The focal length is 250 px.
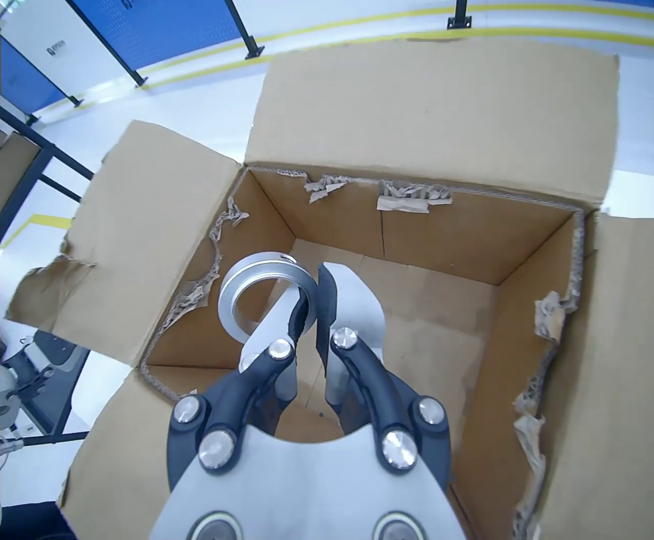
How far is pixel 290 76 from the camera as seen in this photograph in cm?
25.5

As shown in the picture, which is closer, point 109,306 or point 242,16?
point 109,306

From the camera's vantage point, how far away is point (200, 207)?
0.256 metres

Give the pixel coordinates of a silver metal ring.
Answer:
(255, 286)

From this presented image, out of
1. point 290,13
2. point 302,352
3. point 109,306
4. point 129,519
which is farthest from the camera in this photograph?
point 290,13

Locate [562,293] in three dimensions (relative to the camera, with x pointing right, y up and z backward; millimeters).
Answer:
(158, -14, -152)

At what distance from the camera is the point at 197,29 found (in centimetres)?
167.4

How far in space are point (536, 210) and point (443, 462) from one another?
193 millimetres

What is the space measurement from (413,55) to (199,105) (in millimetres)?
2082

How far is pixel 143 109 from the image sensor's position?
1956 millimetres

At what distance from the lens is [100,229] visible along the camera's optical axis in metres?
0.242

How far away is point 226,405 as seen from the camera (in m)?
0.067

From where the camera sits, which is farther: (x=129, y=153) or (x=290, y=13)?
(x=290, y=13)

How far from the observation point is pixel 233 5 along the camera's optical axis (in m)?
1.492

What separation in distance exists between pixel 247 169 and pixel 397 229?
18.0cm

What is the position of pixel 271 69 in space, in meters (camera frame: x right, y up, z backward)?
(-0.053, 0.228, -0.267)

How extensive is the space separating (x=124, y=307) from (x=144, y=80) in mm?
2903

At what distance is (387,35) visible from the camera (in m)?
1.485
